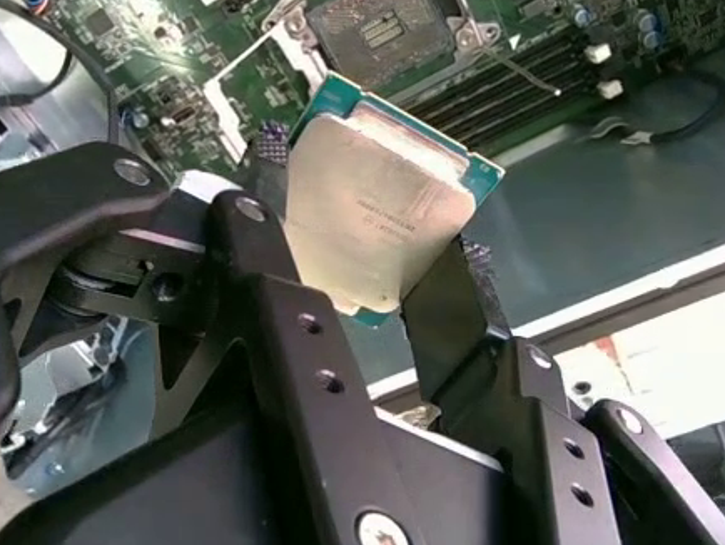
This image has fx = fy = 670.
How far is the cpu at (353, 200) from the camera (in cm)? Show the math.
True size ≈ 3.9 cm
Edges: (287, 161), (440, 251)
Size in pixels = sqrt((440 - 287)^2 + (251 - 161)^2) = 178 px
Depth = focal length * true size / size in pixels = 670 * 3.9 / 178 = 14.7 cm
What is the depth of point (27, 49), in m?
0.353
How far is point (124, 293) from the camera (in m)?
0.104
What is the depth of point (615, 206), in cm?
28.3
